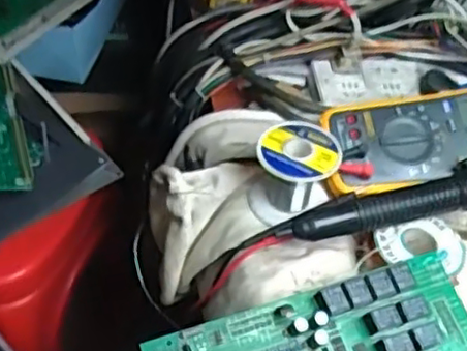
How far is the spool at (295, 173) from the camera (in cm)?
56.6
